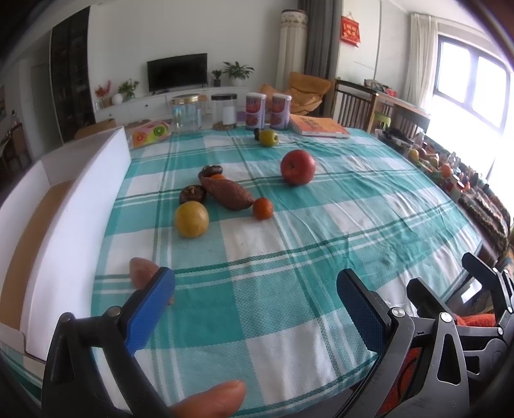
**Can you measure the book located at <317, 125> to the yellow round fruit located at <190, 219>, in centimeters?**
57.7cm

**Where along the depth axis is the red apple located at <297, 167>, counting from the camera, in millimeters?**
337mm

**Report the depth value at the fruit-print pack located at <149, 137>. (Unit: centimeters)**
49.4cm

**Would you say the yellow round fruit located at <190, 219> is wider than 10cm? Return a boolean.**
false

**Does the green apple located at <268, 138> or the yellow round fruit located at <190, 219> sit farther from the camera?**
the green apple

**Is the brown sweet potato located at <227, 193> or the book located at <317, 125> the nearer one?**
the brown sweet potato

